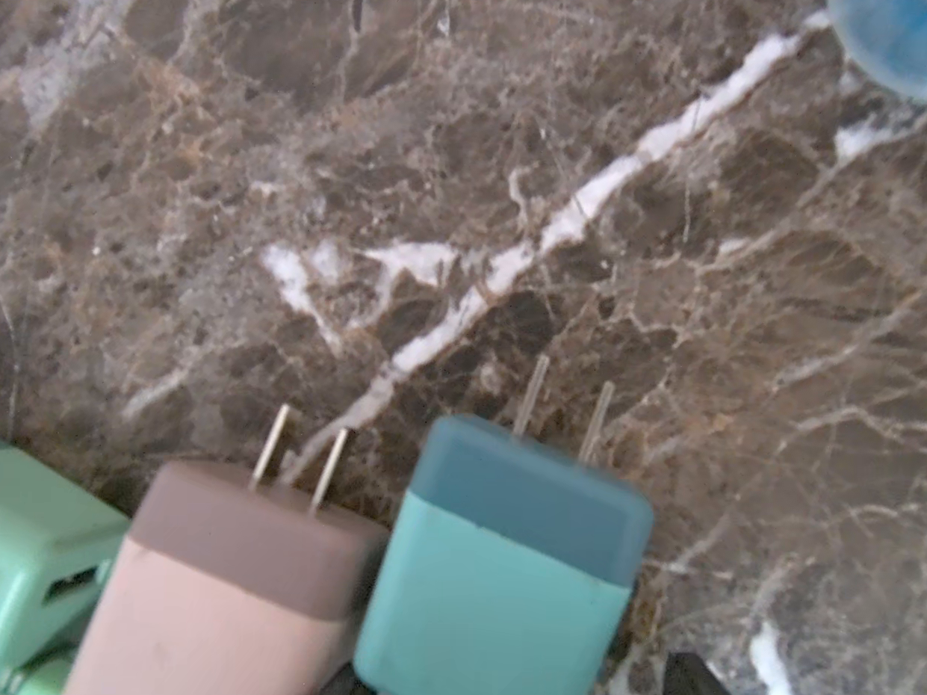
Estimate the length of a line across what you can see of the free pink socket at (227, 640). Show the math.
Real span ≈ 4.1 cm
Edge pixels: (104, 588), (325, 681)
Span in pixels = √((325 - 104)² + (681 - 588)²) = 240 px
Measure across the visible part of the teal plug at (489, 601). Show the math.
Real span ≈ 4.0 cm
Edge pixels: (383, 561), (606, 646)
Span in pixels = √((606 - 383)² + (646 - 561)²) = 239 px
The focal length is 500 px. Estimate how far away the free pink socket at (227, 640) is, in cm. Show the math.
Depth = focal length × real span / span in pixels = 500 × 4.1 / 240 = 8.5 cm
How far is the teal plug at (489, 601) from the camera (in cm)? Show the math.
Depth = focal length × real span / span in pixels = 500 × 4.0 / 239 = 8.4 cm
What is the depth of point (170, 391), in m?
0.115
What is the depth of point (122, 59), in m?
0.118
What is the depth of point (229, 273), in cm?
11.5
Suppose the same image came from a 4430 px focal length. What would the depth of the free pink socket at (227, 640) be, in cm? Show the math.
Depth = focal length × real span / span in pixels = 4430 × 4.1 / 240 = 75.7 cm
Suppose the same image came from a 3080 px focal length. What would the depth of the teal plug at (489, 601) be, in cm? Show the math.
Depth = focal length × real span / span in pixels = 3080 × 4.0 / 239 = 51.5 cm
